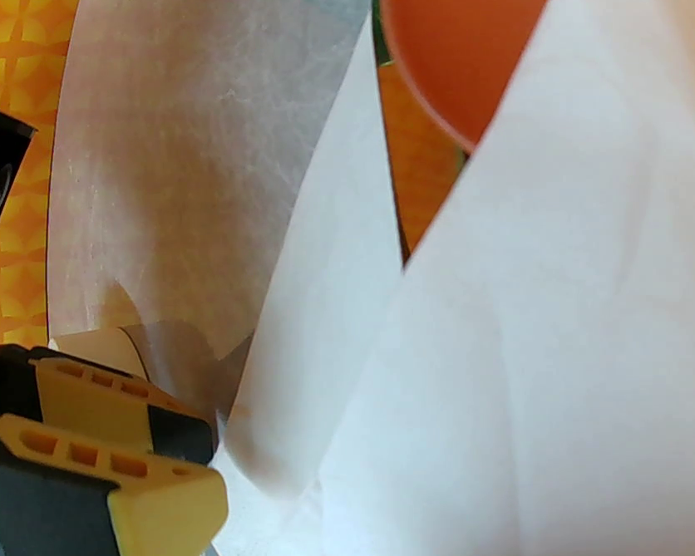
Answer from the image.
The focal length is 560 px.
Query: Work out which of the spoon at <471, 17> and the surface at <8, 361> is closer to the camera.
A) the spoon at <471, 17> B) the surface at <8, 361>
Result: A
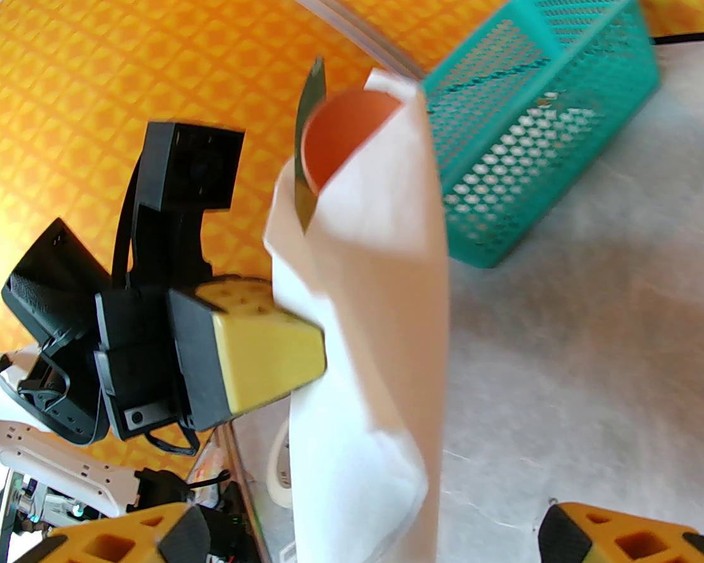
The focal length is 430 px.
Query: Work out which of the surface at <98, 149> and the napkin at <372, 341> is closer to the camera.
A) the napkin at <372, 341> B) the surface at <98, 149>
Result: A
